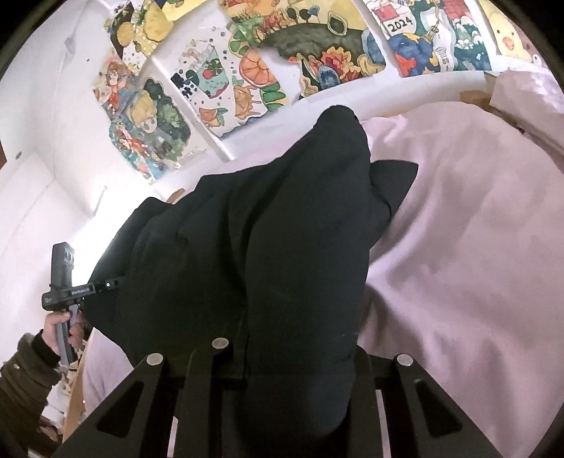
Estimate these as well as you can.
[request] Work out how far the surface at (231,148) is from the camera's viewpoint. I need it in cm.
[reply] 61.7
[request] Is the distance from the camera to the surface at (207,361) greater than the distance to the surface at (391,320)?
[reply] no
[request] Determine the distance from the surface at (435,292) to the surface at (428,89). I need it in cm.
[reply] 45.3
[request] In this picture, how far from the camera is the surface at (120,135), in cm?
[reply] 65.9
